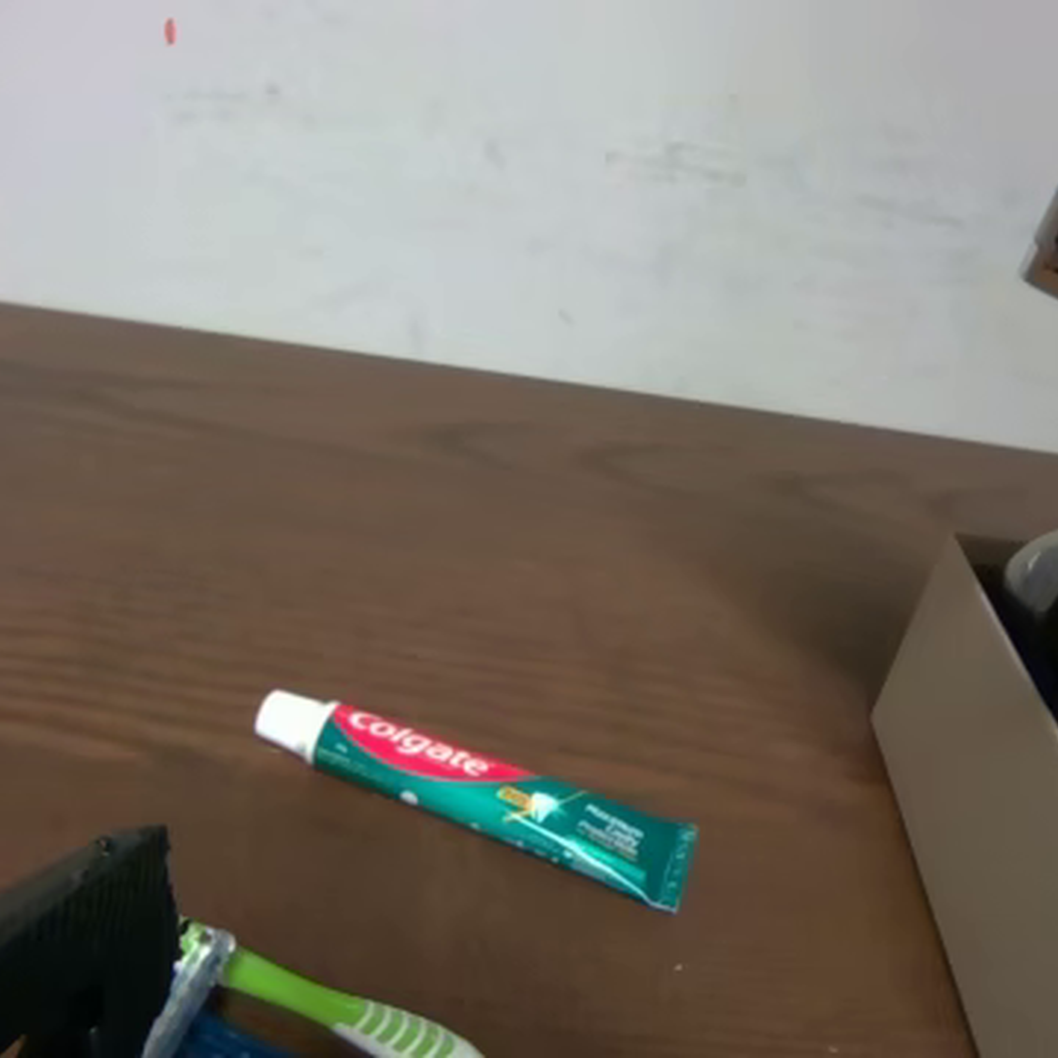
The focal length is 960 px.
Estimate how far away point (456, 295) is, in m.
0.577
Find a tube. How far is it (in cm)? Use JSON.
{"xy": [621, 847], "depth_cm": 29.7}
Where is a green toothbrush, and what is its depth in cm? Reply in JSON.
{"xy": [327, 1003], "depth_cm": 24.0}
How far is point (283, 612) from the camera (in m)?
0.379
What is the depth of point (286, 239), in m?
0.554
